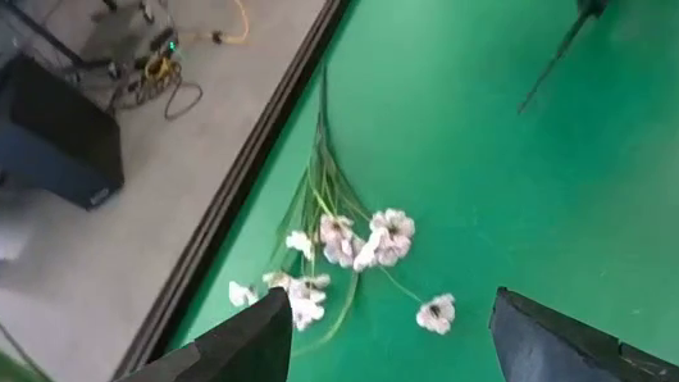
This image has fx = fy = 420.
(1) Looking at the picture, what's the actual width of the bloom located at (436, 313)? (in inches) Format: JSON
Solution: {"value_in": 1.0}
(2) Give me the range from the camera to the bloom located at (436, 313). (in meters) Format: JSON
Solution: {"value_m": 0.308}
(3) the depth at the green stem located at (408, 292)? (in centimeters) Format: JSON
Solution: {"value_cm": 33.8}
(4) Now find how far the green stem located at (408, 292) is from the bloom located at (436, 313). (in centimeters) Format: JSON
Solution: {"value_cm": 3.6}
